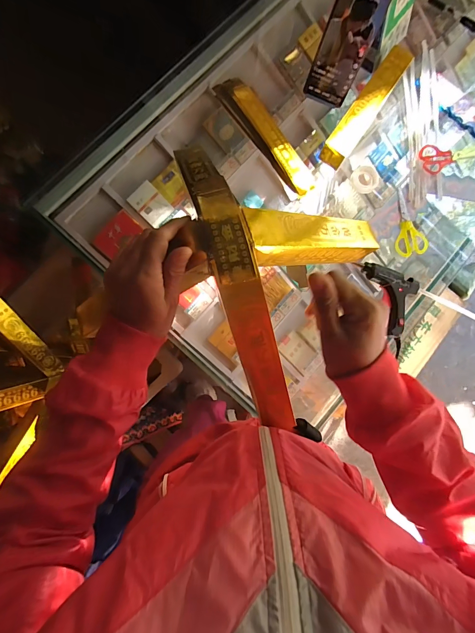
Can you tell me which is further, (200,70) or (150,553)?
(200,70)

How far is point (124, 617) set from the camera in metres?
0.166

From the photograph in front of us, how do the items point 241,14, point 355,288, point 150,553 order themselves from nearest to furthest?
point 150,553, point 355,288, point 241,14

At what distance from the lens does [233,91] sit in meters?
0.551

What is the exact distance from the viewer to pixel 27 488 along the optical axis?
279mm

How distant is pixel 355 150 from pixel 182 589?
791mm

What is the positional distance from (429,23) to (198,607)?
1.056 metres

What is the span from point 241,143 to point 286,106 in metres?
0.117

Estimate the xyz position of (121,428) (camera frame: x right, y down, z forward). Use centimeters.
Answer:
(-11.5, 11.1, 31.2)

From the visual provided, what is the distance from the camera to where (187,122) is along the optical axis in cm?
58.0

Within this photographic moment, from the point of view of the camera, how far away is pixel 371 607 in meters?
0.172

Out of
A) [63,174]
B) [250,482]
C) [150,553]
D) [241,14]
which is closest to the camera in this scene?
[150,553]

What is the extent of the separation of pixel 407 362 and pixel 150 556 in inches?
28.44

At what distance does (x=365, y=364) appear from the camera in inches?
10.81

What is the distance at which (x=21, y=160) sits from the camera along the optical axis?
0.492 m

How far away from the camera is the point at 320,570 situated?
18.8cm

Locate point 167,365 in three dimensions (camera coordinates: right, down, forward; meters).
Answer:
(-0.194, 0.138, 0.873)

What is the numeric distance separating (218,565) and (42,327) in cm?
74.9

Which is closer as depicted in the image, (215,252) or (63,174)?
(215,252)

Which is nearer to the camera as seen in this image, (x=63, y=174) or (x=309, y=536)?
(x=309, y=536)

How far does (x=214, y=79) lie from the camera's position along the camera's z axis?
57.7cm

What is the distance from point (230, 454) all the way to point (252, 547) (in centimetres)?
8.9

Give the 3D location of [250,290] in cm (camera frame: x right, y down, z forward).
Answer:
(1.3, -2.5, 30.1)
